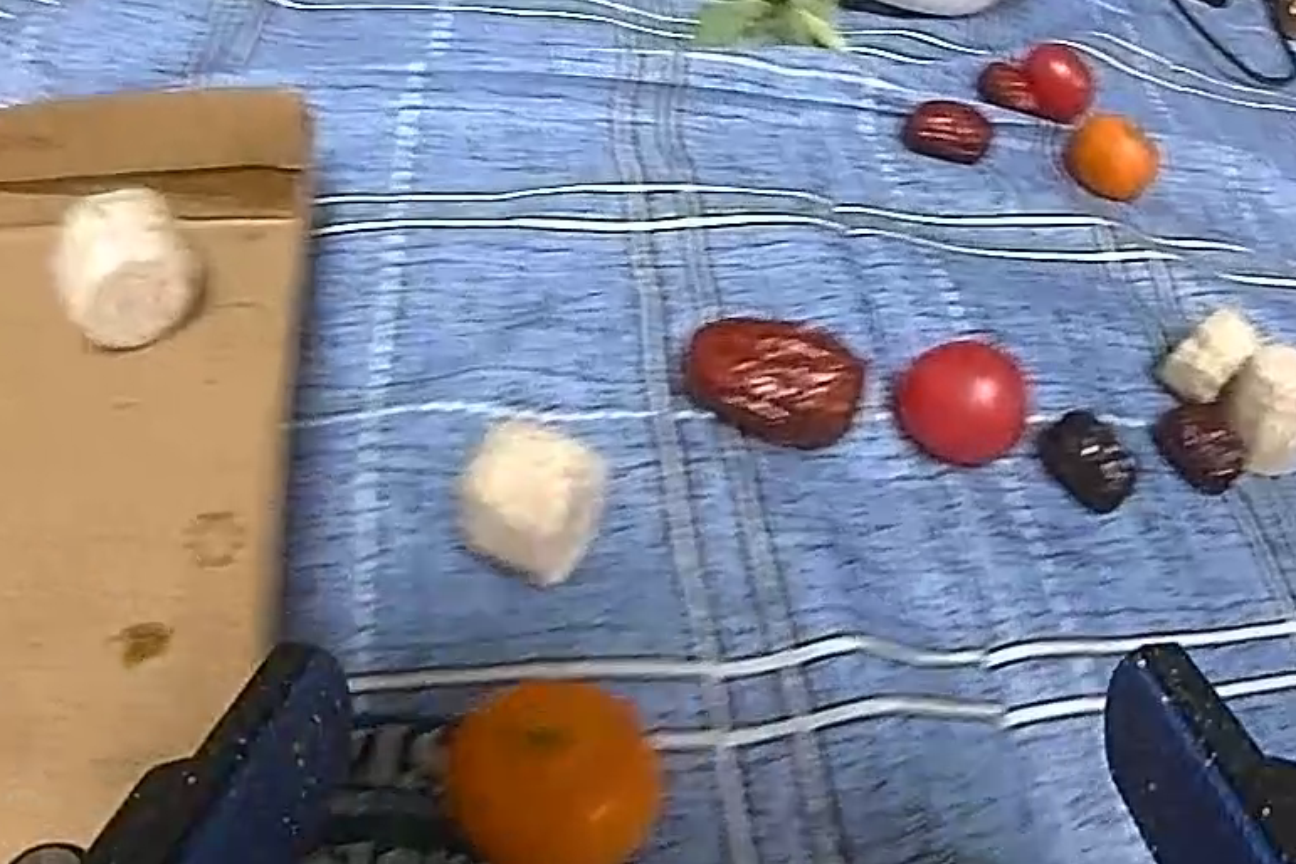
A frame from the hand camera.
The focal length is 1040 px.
Prompt: In a mirror-image copy of this photo, is the red date @ (774,382) to the right or left of the tangerine @ (552,782)?
Response: left

Prompt: If you listed the objects in the order a Hebrew reader scans a line, which comes last, the tangerine @ (552,782) or the tomato @ (964,404)?
Response: the tangerine

